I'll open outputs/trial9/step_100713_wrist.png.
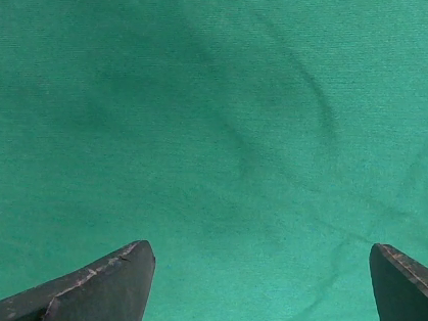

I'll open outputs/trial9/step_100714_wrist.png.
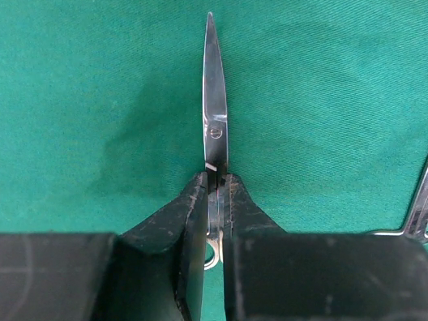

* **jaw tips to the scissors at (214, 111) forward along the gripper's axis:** 1.1 centimeters
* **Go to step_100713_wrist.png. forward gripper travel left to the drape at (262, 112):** 8.3 centimeters
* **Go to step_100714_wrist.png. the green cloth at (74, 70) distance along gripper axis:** 2.3 centimeters
